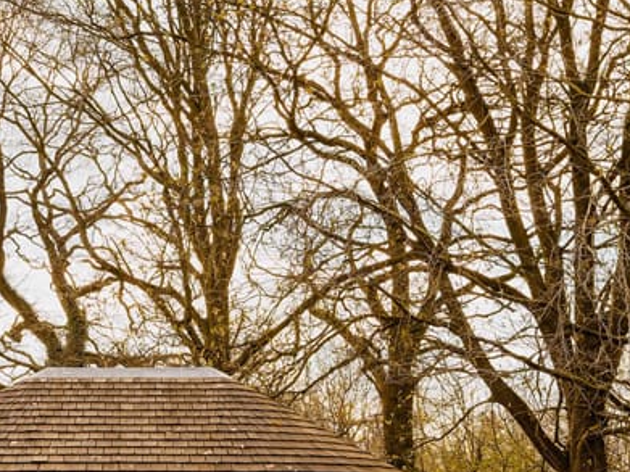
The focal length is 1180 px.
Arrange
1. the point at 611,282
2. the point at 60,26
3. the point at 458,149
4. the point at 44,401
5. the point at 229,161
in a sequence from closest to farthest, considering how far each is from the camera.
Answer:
the point at 611,282, the point at 458,149, the point at 44,401, the point at 229,161, the point at 60,26

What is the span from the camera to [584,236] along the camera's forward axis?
10083 mm

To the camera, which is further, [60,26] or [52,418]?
[60,26]

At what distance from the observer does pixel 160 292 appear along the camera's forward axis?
68.5 ft

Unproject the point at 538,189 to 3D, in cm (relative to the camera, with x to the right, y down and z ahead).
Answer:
(235, -50, 1314)

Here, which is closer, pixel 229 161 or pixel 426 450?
pixel 229 161

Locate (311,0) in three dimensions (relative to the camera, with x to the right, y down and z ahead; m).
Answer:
(-0.05, -2.91, 14.71)

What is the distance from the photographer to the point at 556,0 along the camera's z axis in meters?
12.4

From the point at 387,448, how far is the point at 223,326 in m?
4.44

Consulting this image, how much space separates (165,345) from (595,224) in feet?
38.9

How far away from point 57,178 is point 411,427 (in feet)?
27.4

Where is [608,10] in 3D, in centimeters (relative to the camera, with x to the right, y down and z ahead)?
(280, -219, 1199)

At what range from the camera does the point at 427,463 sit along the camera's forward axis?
85.5ft

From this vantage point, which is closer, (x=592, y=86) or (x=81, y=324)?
(x=592, y=86)

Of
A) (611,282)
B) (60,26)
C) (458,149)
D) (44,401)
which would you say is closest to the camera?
(611,282)

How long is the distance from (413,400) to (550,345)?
10873 millimetres

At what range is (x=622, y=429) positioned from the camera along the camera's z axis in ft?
41.3

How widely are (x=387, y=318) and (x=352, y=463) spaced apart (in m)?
1.76

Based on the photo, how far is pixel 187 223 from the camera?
19888mm

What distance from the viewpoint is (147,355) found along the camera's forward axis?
67.8ft

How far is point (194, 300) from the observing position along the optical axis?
20.3 metres

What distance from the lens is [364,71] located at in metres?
12.7

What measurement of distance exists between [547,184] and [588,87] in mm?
2322
